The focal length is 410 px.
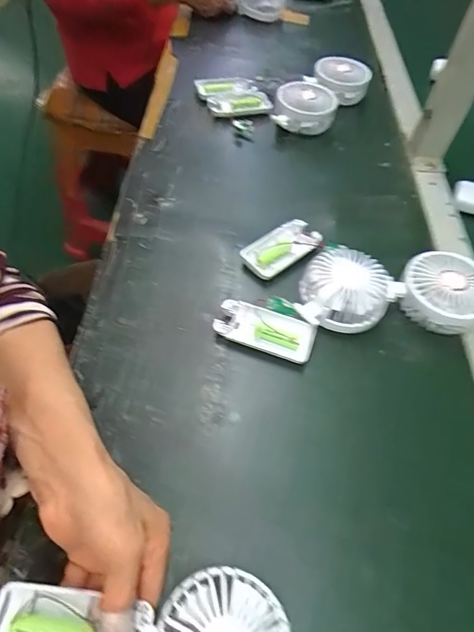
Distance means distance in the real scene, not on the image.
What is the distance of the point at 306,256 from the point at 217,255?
0.102 metres

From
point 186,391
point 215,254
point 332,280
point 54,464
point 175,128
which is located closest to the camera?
point 54,464

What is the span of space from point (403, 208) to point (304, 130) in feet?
0.624

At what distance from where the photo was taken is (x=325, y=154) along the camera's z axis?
60.8 centimetres

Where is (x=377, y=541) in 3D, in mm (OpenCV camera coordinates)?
(111, 179, 327)

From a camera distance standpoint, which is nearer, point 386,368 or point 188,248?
point 386,368

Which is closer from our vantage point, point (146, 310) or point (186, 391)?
point (186, 391)

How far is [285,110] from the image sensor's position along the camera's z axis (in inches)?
23.12

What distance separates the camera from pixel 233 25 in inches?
29.12

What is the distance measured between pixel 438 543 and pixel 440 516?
0.065 feet

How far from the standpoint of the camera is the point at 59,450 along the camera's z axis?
0.277 metres

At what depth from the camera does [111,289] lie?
0.444 metres

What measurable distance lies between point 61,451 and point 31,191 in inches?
48.17

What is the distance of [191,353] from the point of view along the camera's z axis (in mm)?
411

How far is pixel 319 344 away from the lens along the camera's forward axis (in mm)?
422

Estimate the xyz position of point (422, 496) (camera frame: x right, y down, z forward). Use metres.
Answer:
(0.155, 0.150, 0.344)

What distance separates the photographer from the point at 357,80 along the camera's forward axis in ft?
2.114

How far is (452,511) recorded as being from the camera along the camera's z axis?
1.109 ft

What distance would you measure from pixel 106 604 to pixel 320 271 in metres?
0.337

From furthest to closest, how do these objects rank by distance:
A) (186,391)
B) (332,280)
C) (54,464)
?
(332,280)
(186,391)
(54,464)

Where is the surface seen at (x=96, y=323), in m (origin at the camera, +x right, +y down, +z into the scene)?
(-0.143, 0.008, 0.420)

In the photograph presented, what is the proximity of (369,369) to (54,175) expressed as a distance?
100.0cm

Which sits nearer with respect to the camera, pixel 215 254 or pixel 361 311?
pixel 361 311
